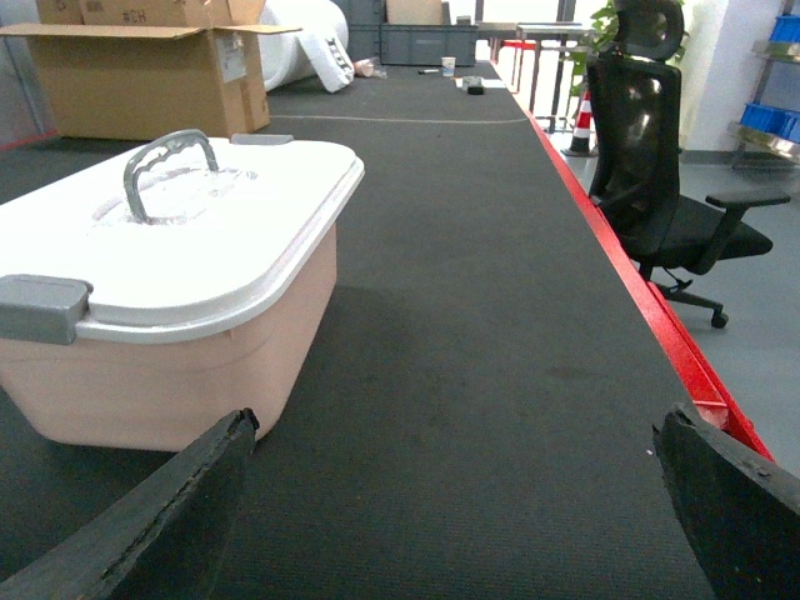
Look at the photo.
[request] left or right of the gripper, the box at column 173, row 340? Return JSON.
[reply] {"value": "left"}
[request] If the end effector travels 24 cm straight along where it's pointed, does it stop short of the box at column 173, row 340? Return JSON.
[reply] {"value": false}
